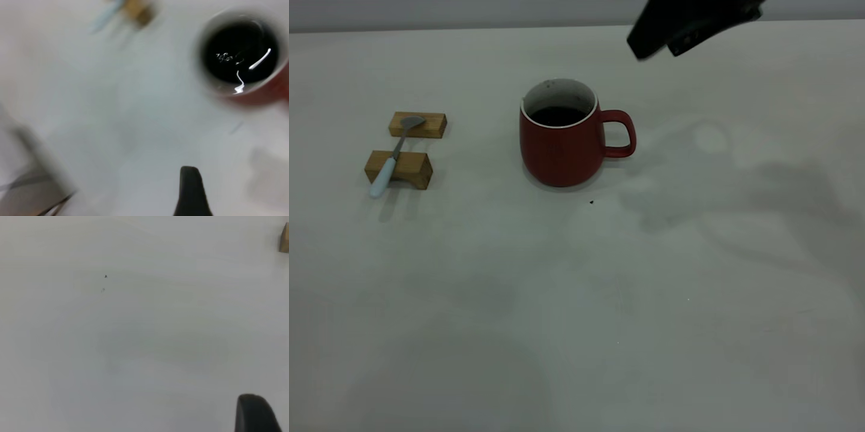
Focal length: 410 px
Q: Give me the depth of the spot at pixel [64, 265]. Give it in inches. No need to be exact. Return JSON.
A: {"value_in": 22}
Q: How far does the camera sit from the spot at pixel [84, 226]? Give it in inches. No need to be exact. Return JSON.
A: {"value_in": 23}
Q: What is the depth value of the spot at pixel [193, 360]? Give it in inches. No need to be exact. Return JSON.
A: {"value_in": 19}
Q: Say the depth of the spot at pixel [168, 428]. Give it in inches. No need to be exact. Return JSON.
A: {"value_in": 18}
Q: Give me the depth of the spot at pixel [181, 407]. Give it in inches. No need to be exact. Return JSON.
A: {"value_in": 18}
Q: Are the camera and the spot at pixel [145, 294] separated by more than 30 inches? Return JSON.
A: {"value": false}
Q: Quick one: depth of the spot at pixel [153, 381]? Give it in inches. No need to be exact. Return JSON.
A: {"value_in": 19}
